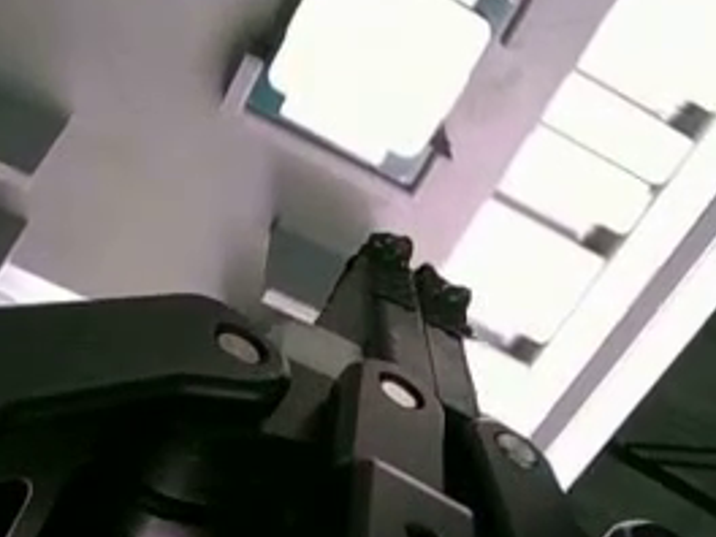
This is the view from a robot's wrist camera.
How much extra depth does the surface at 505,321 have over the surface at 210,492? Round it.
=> 21 centimeters more distance.
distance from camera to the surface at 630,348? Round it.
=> Estimated at 32 centimeters.
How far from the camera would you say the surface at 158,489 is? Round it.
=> It's 11 centimeters away.
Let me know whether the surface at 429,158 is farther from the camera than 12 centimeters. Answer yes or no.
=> Yes.
